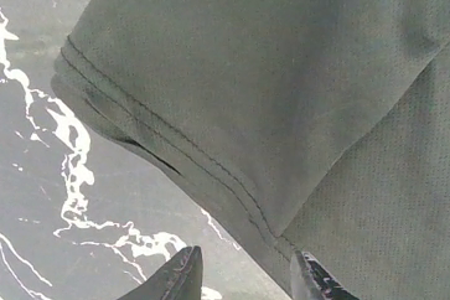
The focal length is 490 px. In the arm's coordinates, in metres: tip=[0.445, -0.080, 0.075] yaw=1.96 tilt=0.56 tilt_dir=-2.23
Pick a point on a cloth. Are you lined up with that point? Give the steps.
Cloth: pixel (394, 87)
Spot straight below the gripper: (291, 195)
Offset right in the picture ≈ 0.036 m
Offset up in the picture ≈ 0.047 m
Picture right, in the arm's axes = (cos(yaw), sin(yaw)) = (cos(1.96), sin(1.96)) = (-0.379, 0.925)
Picture up, in the arm's axes = (-sin(yaw), cos(yaw)) = (-0.925, -0.379)
Move = offset right × picture right + offset up × picture up = 0.036 × (-0.379, 0.925) + 0.047 × (-0.925, -0.379) = (-0.057, 0.015) m
Target = tip + move = (0.445, -0.080) + (-0.057, 0.015) = (0.388, -0.065) m
Length of the move = √((-0.057)² + 0.015²) = 0.059 m
Lined up (within 0.02 m)? 0.059 ≥ 0.02, so no
